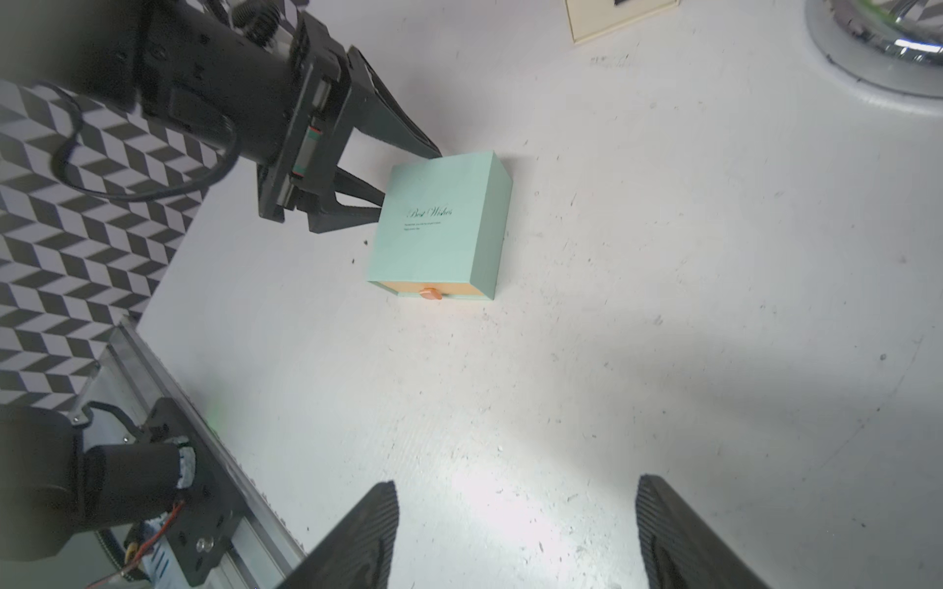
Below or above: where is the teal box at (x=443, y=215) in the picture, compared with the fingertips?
above
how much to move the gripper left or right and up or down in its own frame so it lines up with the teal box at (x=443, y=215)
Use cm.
3.0 centimetres left, then 3.3 centimetres up
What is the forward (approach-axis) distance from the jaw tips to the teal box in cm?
17.0 centimetres
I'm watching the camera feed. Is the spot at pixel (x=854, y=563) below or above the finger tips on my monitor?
below
